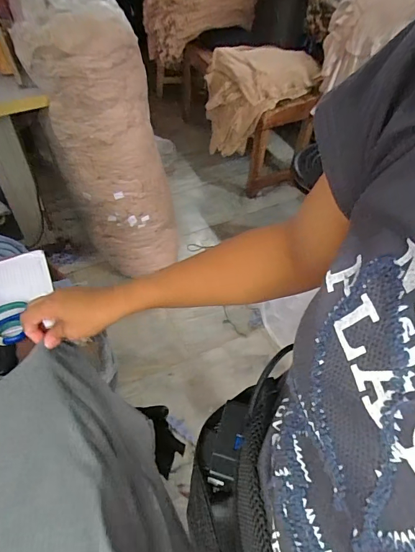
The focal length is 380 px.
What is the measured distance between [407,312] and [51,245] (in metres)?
1.716

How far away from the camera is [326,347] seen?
0.206m

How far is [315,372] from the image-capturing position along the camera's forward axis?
0.680 ft

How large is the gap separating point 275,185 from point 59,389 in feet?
6.005

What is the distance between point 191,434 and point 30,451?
38.09 inches

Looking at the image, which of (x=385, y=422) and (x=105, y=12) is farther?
(x=105, y=12)

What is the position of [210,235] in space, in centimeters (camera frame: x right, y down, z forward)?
(1.2, -19.4, 190.3)

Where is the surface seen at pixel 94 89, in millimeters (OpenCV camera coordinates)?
(-319, -522, 1097)

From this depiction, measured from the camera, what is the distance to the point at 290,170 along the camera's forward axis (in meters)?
2.044

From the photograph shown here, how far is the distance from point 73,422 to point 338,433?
326 millimetres

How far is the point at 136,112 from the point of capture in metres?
1.226

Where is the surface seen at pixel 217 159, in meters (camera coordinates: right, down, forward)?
(0.047, -0.636, 2.160)

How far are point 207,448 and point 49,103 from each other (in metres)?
1.171

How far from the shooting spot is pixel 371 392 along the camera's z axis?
0.179 m

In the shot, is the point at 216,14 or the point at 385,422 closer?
the point at 385,422

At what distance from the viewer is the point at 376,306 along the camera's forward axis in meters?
0.191

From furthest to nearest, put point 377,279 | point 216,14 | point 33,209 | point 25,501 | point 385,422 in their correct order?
point 216,14, point 33,209, point 25,501, point 377,279, point 385,422

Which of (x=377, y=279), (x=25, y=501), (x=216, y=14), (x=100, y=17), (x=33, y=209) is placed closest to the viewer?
(x=377, y=279)

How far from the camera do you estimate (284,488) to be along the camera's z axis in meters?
0.261

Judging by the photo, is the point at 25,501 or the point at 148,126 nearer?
the point at 25,501

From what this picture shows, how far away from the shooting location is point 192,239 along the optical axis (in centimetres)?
187.6

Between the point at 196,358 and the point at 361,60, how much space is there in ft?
4.383

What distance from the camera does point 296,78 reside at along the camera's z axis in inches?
66.42
